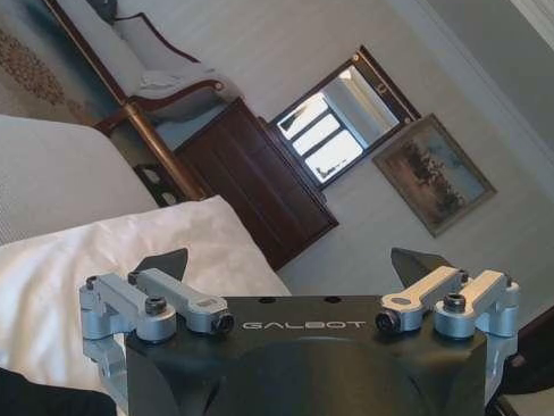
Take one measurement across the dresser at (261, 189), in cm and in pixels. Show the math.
Actual size ≈ 113.6 cm
Edge pixels: (207, 124), (309, 245)
Apparent size = √((309 - 207)² + (245 - 124)²) = 158 px
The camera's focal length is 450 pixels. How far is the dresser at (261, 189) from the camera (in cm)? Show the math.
Depth = focal length · actual size / apparent size = 450 · 113.6 / 158 = 323.5 cm
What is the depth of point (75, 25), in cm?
307.3
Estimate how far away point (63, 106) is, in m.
2.687
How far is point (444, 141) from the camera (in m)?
3.556
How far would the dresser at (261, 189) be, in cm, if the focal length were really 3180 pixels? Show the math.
Depth = focal length · actual size / apparent size = 3180 · 113.6 / 158 = 2286.4 cm
